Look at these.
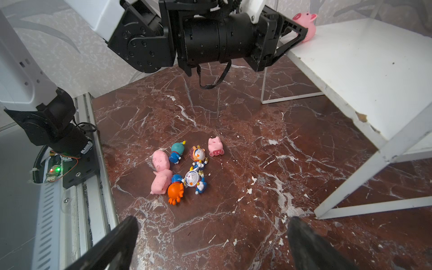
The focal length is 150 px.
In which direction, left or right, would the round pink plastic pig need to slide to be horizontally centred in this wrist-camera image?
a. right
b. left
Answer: b
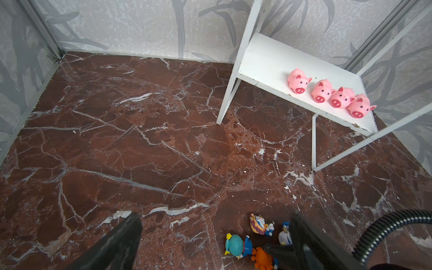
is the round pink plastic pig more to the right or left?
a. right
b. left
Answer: a
